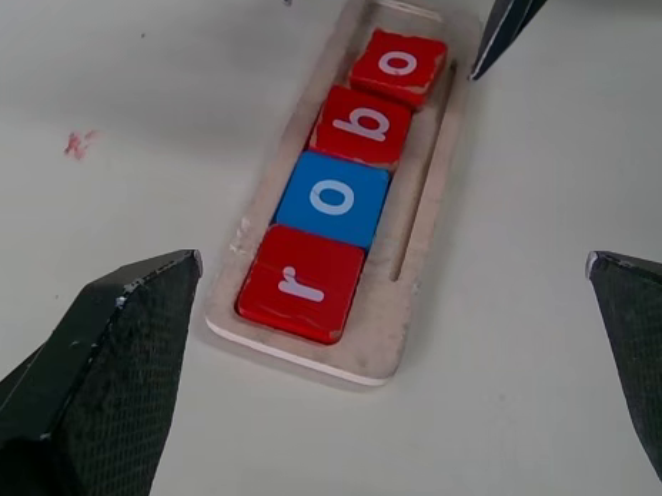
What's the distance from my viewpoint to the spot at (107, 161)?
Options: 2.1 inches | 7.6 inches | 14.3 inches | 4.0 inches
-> 7.6 inches
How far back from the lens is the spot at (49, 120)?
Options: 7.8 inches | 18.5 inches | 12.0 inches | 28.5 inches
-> 7.8 inches
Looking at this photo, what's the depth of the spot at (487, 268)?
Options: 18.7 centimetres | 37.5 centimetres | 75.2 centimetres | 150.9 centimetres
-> 18.7 centimetres
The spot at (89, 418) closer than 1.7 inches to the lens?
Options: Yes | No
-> No
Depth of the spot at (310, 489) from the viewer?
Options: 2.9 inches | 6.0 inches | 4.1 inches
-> 6.0 inches
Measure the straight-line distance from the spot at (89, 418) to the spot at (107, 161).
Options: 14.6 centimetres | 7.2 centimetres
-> 14.6 centimetres
